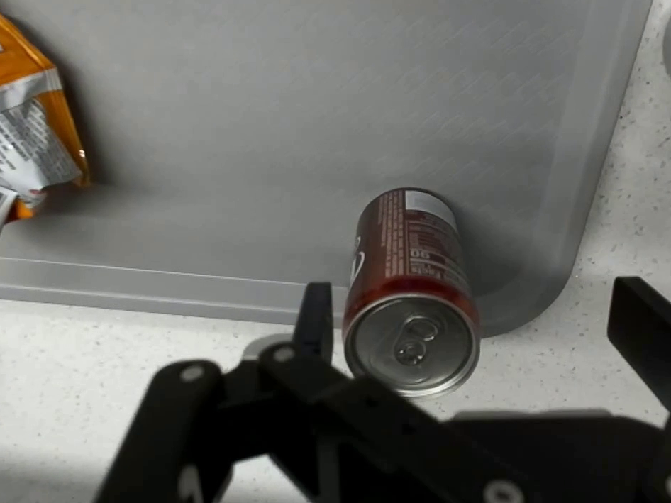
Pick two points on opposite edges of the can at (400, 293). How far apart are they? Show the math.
True size: about 5.0 cm
Edges: (348, 293), (470, 293)
Size in the image = 470 - 348 = 122 px
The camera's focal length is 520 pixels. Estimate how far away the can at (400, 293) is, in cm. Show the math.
Distance = focal length * true size / size in the image = 520 * 5.0 / 122 = 21.3 cm
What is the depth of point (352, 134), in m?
0.272
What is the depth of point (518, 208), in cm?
28.8
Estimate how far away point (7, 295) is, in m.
0.314
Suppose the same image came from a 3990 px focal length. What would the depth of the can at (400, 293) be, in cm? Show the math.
Distance = focal length * true size / size in the image = 3990 * 5.0 / 122 = 163.5 cm
